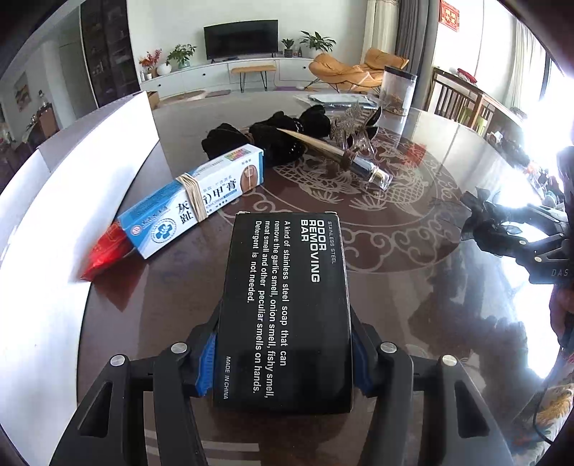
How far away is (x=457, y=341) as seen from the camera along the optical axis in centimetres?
13.0

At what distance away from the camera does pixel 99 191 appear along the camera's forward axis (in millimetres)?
174

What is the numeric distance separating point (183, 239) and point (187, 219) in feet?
0.064

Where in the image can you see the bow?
(481,214)

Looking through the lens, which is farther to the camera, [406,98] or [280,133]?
[406,98]

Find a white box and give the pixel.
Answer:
(72, 172)

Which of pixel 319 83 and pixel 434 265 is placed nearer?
pixel 434 265

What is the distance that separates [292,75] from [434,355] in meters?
2.912

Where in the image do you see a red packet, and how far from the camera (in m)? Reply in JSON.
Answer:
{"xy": [104, 251], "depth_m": 0.147}

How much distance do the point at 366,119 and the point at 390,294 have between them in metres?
0.202

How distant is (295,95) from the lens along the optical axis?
44.2 cm

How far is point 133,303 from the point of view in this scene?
15.1 centimetres

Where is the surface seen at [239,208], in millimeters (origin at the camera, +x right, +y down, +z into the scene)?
(-41, -40, 211)

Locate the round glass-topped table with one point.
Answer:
[394, 233]

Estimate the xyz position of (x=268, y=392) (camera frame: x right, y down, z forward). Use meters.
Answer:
(-0.005, 0.058, 0.076)

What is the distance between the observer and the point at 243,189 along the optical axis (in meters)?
0.215

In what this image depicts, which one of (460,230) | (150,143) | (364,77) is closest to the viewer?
(460,230)

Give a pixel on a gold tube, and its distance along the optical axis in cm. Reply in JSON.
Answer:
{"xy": [344, 157], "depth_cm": 21.9}

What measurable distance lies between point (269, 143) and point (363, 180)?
0.118 metres

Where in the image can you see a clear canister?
(398, 89)

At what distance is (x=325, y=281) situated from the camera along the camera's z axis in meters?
0.100

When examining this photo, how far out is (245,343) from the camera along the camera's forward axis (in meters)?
0.087

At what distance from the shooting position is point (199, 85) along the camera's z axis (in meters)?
2.039
